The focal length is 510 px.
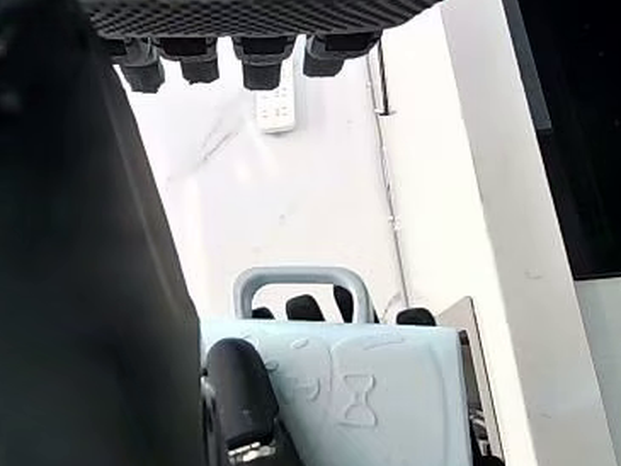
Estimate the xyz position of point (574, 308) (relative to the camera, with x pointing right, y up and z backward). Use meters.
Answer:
(0.143, -0.040, -0.313)

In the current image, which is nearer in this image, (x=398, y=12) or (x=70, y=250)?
(x=70, y=250)

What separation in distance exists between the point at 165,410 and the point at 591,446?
0.296 metres

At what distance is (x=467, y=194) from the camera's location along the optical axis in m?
0.371

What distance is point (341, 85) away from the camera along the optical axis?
96.4cm

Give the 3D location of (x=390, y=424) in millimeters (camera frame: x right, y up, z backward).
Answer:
(24, -59, -170)

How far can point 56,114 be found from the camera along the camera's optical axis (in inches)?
1.91

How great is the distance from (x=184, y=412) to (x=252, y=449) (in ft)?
0.327

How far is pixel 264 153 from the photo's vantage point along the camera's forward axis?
95.4 centimetres

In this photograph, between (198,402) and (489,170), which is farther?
(489,170)

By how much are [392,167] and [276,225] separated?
221 mm

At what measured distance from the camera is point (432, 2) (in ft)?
0.241

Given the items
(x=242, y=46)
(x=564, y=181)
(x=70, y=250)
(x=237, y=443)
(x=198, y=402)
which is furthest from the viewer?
(x=564, y=181)

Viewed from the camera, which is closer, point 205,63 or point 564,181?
point 205,63

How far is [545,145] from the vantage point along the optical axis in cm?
37.2

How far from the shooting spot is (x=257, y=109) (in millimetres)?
964

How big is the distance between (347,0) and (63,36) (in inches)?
1.51

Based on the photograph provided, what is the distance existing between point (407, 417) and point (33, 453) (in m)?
0.134

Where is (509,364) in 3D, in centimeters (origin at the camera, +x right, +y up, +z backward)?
(11.3, -7.5, -32.4)

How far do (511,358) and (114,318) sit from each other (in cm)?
30.1

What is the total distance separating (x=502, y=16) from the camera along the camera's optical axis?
14.03 inches

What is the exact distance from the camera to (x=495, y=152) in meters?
0.339

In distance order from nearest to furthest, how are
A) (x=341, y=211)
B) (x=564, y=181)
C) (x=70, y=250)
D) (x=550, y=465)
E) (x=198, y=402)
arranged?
1. (x=70, y=250)
2. (x=198, y=402)
3. (x=550, y=465)
4. (x=564, y=181)
5. (x=341, y=211)
